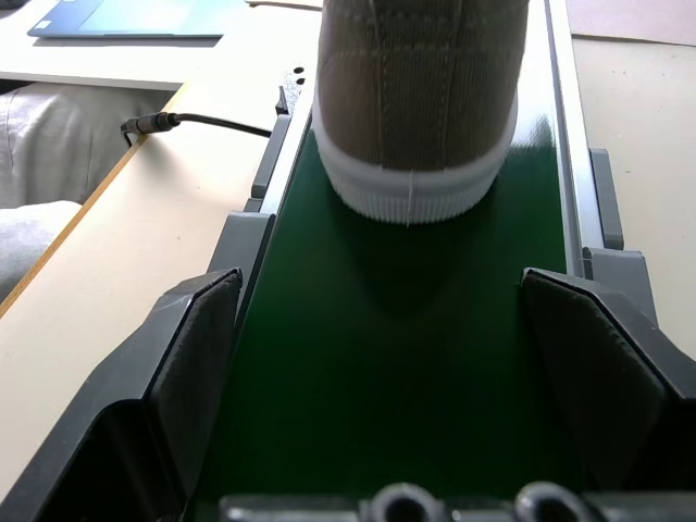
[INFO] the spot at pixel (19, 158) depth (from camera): 47 cm
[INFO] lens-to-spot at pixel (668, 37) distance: 25 cm
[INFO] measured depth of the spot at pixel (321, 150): 12 cm
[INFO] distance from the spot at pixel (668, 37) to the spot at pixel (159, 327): 32 cm
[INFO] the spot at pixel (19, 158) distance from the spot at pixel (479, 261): 55 cm
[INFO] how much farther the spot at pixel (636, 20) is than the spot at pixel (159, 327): 20 cm
